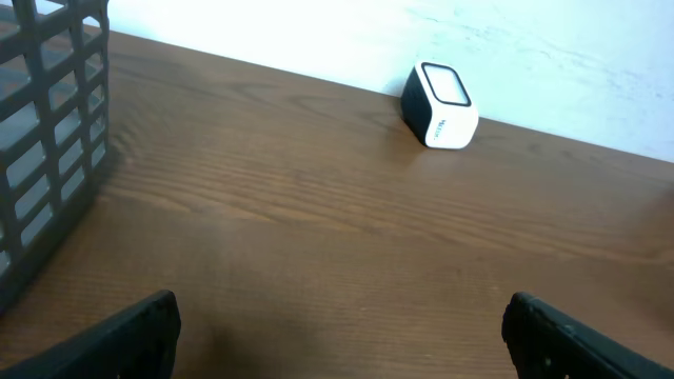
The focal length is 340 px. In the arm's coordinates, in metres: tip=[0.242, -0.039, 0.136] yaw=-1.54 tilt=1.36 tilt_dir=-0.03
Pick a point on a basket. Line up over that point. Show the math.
Basket: at (53, 158)
Going straight down, the gripper lands: below the picture
Gap right in the picture ~ -0.147 m
Gap up in the picture ~ 0.103 m
Picture right, in the arm's axes = (cos(yaw), sin(yaw)) = (cos(-1.54), sin(-1.54)) = (0.031, -1.000)
Picture up, in the arm's axes = (-sin(yaw), cos(yaw)) = (1.000, 0.031)
Move = gap right * picture right + gap up * picture up = -0.147 * (0.031, -1.000) + 0.103 * (1.000, 0.031) = (0.098, 0.150) m
New position = tip + move = (0.242, -0.039) + (0.098, 0.150) = (0.340, 0.111) m
Length of the move = sqrt(0.098**2 + 0.150**2) = 0.179 m
Lined up before the move (within 0.02 m)? 0.179 >= 0.02, so no
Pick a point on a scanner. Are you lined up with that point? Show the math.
Scanner: at (442, 105)
Going straight down, the gripper lands: below the picture
Gap right in the picture ~ 0.168 m
Gap up in the picture ~ 0.388 m
Picture right, in the arm's axes = (cos(yaw), sin(yaw)) = (cos(-1.54), sin(-1.54)) = (0.031, -1.000)
Picture up, in the arm's axes = (-sin(yaw), cos(yaw)) = (1.000, 0.031)
Move = gap right * picture right + gap up * picture up = 0.168 * (0.031, -1.000) + 0.388 * (1.000, 0.031) = (0.393, -0.156) m
New position = tip + move = (0.242, -0.039) + (0.393, -0.156) = (0.635, -0.195) m
Length of the move = sqrt(0.393**2 + (-0.156)**2) = 0.423 m
Lined up (within 0.02 m)? 0.423 >= 0.02, so no
